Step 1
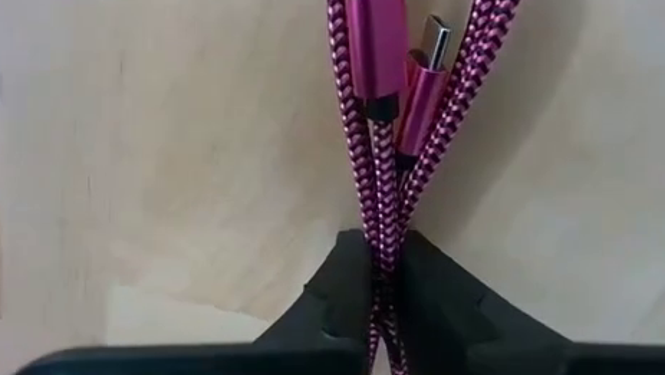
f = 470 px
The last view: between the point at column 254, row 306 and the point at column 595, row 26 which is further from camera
the point at column 254, row 306

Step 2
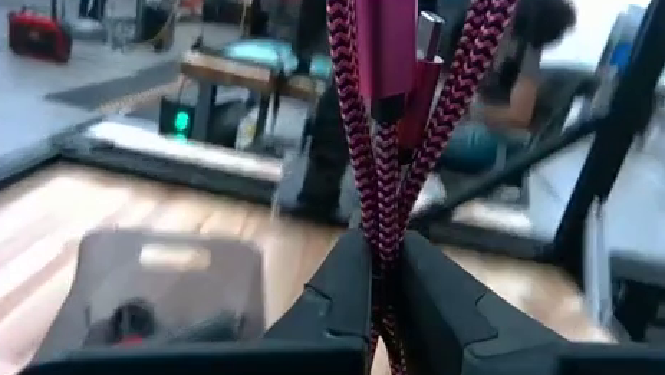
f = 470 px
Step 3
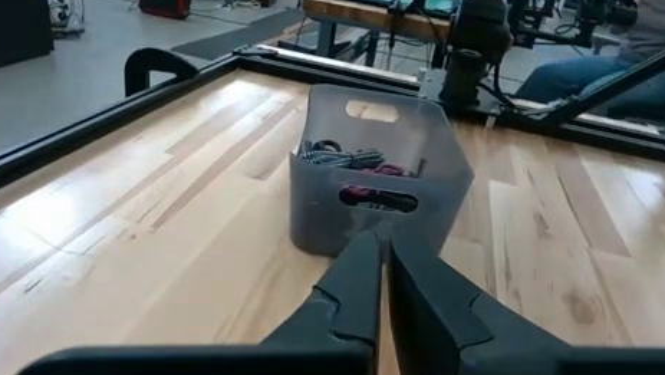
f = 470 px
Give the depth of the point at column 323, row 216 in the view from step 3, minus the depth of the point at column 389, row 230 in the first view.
0.253 m

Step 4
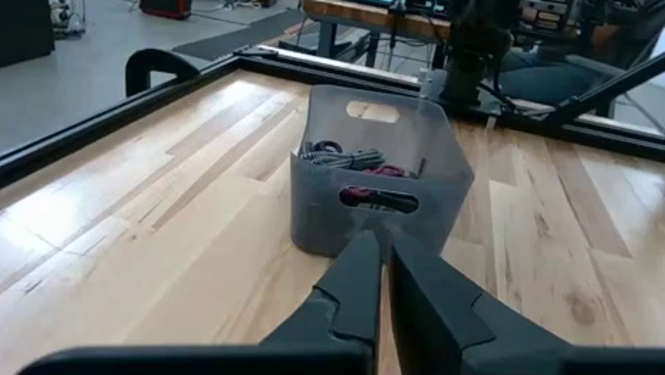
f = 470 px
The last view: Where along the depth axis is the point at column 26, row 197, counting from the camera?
around 0.384 m

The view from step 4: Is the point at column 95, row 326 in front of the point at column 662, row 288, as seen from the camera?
yes

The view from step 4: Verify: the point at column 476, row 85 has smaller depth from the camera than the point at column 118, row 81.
yes

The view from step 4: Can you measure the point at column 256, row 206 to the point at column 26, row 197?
around 0.183 m

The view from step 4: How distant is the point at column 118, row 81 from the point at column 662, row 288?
around 3.133 m

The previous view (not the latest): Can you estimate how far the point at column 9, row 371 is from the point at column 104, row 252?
around 0.102 m

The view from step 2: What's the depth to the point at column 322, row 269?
around 0.084 m

